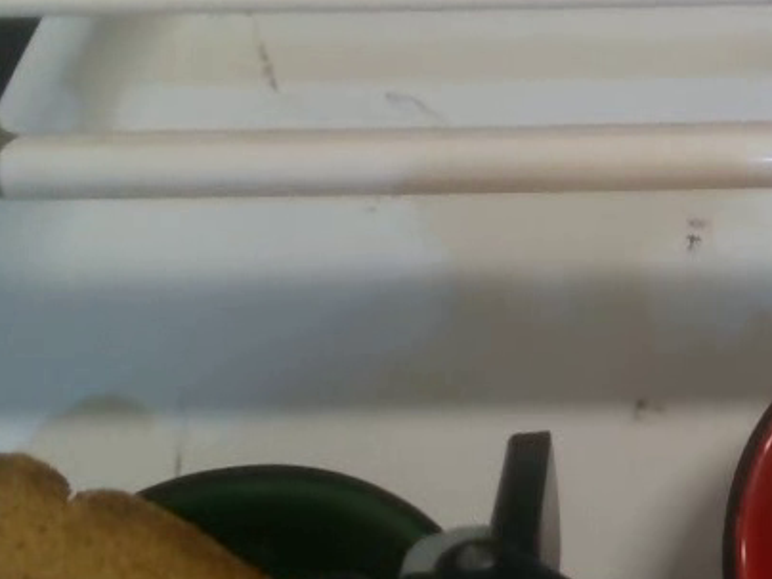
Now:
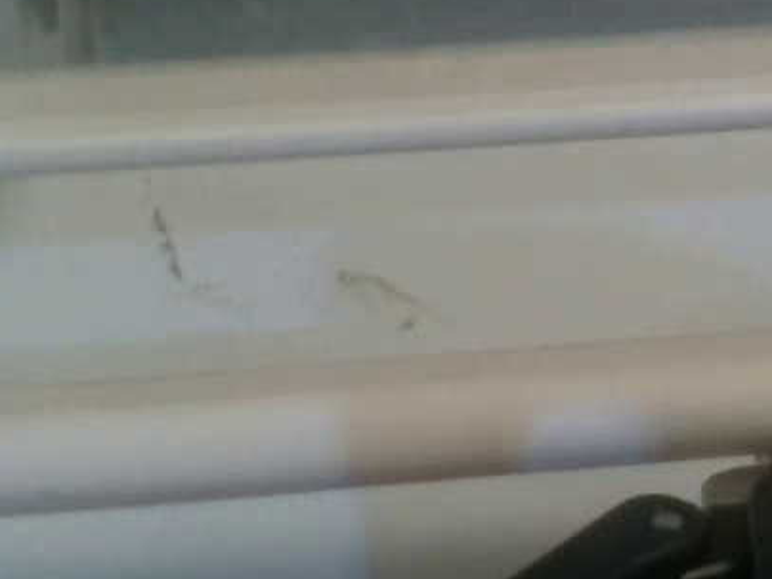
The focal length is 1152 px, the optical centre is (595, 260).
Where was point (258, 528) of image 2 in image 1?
[325, 253]
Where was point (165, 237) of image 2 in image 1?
[267, 63]
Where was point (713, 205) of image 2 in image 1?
[660, 62]
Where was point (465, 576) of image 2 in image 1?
[459, 290]
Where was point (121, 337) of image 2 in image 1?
[235, 128]
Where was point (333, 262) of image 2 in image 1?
[383, 87]
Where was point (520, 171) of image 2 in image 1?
[522, 30]
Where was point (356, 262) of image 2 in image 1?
[399, 88]
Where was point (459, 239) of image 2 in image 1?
[474, 76]
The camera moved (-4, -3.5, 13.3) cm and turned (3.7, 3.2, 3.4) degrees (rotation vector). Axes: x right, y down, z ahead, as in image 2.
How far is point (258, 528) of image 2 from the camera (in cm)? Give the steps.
Same point in image 1: (325, 253)
Lens distortion: small
Corrected for the turn = (325, 253) rotated by (-3.7, -3.2, -3.4) degrees = (258, 346)
Disparity in y = 346 - 528 = -182 px
Pixels from centre = 346 - 260 = 86 px
Depth = (focal length * move down - pixels from centre * move ahead) / disparity = (1152 * (-3.5) - 86 * 13.3) / (-182) = (-4032 - 1143.8) / (-182) = -5175.8 / (-182) = 28.4 cm
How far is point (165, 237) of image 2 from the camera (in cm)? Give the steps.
Same point in image 1: (267, 63)
Lens distortion: small
Corrected for the turn = (267, 63) rotated by (-3.7, -3.2, -3.4) degrees = (190, 158)
Disparity in y = 158 - 237 = -79 px
Pixels from centre = 158 - 260 = -102 px
Depth = (focal length * move down - pixels from centre * move ahead) / disparity = (1152 * (-3.5) - (-102) * 13.3) / (-79) = (-4032 - (-1356.6)) / (-79) = -2675.4 / (-79) = 33.9 cm
